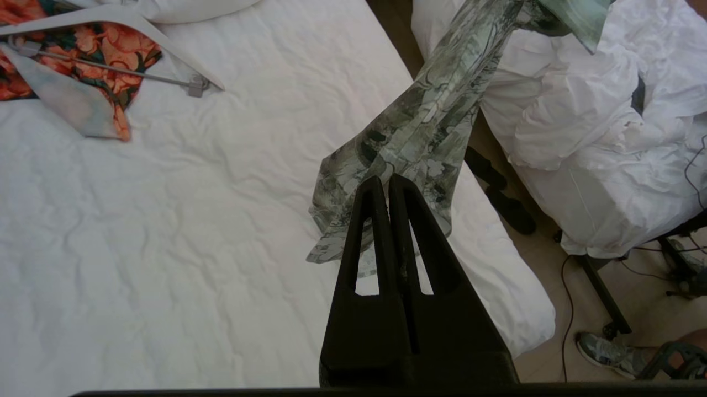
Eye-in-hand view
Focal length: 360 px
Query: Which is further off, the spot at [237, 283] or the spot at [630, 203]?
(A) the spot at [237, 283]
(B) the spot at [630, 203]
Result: B
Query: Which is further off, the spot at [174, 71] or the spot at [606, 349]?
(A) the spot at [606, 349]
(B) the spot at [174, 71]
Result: A
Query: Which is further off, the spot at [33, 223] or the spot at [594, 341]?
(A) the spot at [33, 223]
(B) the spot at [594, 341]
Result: B
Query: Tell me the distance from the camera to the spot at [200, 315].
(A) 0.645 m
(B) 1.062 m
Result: A
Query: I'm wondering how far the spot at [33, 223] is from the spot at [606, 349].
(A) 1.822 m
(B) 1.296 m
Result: A
